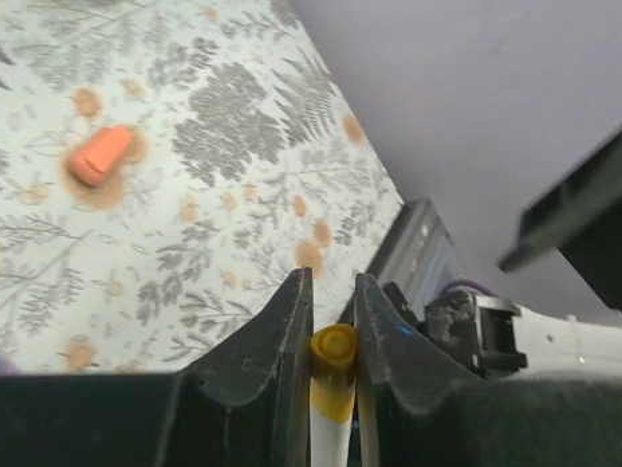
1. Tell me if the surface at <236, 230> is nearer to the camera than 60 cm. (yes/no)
Yes
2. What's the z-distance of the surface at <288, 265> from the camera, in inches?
About 19.3 in
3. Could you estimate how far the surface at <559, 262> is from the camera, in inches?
About 28.3 in
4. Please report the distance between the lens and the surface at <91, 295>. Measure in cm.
About 33.8 cm
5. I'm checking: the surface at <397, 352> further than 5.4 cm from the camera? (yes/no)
Yes
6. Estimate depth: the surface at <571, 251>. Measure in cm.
About 23.1 cm
